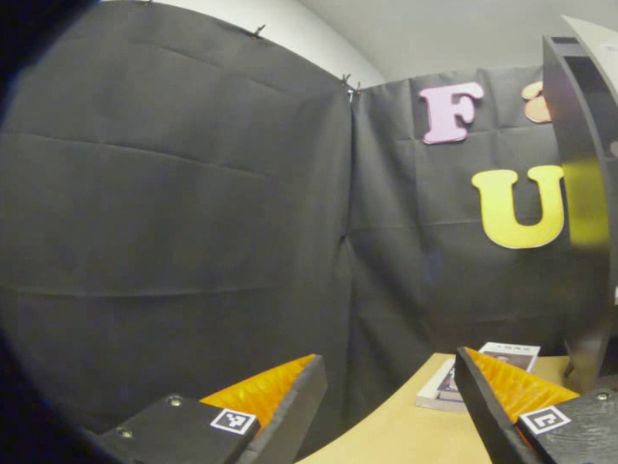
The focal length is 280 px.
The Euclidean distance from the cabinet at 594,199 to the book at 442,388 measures 22.7 inches.
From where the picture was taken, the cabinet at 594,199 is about 11.1 inches away.
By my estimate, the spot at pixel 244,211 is 31.4 inches from the camera.
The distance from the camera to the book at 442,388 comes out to 19.3 inches.
